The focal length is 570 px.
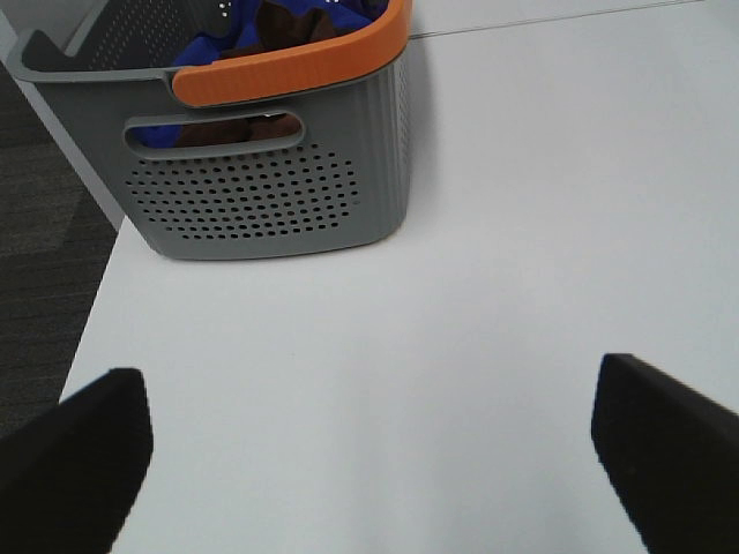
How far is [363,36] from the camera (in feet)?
1.09

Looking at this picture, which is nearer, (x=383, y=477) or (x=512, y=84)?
(x=383, y=477)

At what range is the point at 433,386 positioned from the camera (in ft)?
1.29

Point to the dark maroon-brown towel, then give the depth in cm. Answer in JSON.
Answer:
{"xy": [281, 21], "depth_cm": 53.5}

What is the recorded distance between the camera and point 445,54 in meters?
0.66

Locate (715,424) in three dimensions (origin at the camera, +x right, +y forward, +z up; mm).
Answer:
(53, 88, -26)

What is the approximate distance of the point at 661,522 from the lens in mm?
99

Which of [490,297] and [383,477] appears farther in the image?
[490,297]

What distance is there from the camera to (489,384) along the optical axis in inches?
15.27

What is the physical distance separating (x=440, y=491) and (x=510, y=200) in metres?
0.26

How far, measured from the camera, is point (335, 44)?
33.0 cm

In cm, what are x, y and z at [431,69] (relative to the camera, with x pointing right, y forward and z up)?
(7.2, 64.8, 20.6)

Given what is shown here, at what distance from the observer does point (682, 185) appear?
0.48 m

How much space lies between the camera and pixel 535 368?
392 mm

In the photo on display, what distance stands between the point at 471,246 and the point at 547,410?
0.490ft

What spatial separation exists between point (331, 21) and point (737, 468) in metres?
0.56

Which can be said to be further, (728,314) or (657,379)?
(728,314)

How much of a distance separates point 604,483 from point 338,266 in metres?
0.25
